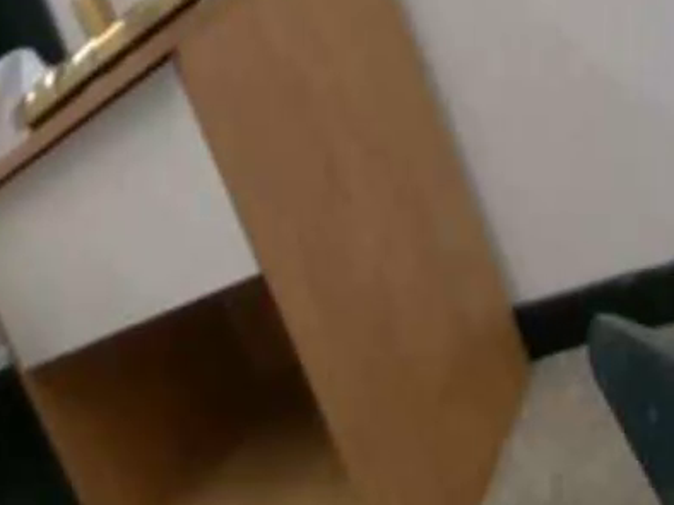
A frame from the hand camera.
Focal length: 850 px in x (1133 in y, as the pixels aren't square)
(1) Compare the depth of the surface at (216,40) and the surface at (344,19). Which is farther?
[A] the surface at (216,40)
[B] the surface at (344,19)
Solution: B
(2) Give me the depth of the surface at (146,290).
[A] 0.391 meters
[B] 0.724 meters
Solution: B
(3) How far back from the lens is the surface at (526,59)?
[A] 0.842 meters
[B] 0.422 meters
Solution: A
